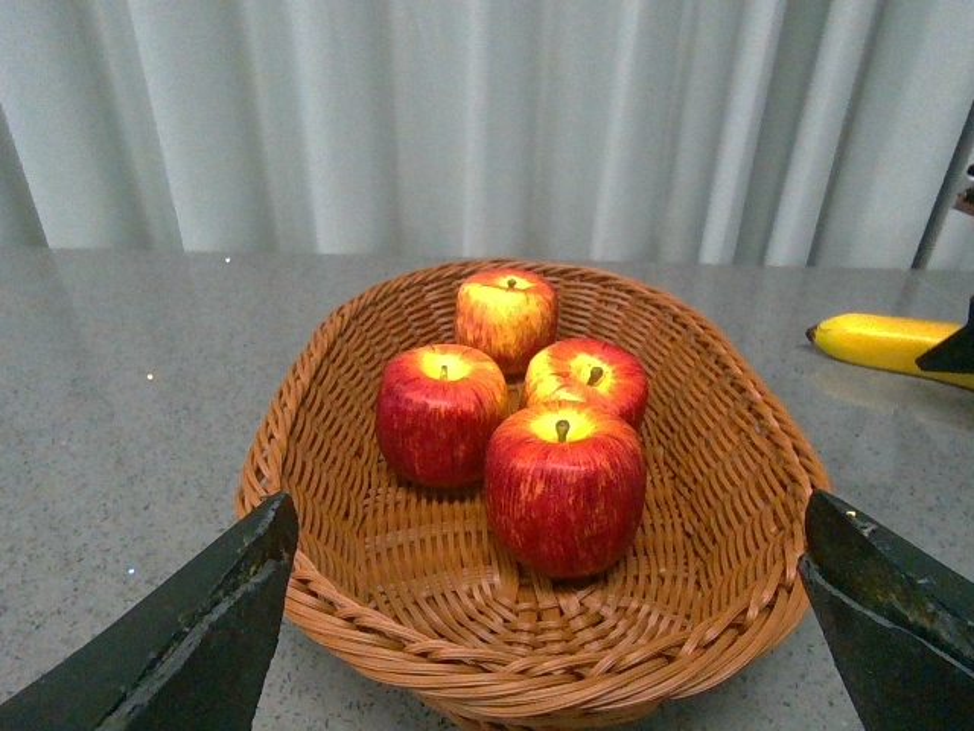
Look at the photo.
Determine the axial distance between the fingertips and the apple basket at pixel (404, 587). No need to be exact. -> Around 10 cm to go.
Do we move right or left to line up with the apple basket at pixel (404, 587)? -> Confirmed: left.
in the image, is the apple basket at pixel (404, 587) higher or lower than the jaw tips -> The apple basket at pixel (404, 587) is lower in the image.
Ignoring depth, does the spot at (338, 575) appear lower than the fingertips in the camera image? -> Yes.
